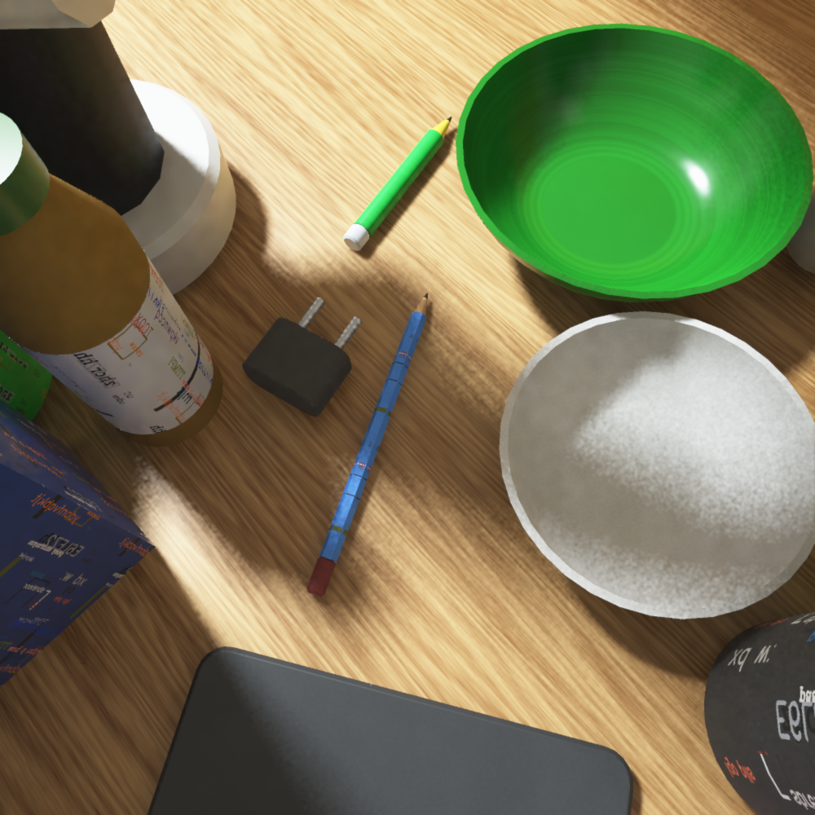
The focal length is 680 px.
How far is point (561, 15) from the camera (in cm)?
37.6
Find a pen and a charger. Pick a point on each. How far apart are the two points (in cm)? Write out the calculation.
Pen: at (395, 187), depth ≈ 32.1 cm
Charger: at (301, 362), depth ≈ 27.4 cm
Offset across the image ≈ 9.3 cm
Depth offset = 32.1 - 27.4 = 4.7 cm
Straight-line distance = √(offset across the image² + depth offset²) = √(9.3² + 4.7²) = 10.4 cm
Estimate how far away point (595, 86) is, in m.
0.326
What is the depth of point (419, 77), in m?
0.360
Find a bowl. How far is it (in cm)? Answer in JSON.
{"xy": [633, 162], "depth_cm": 33.0}
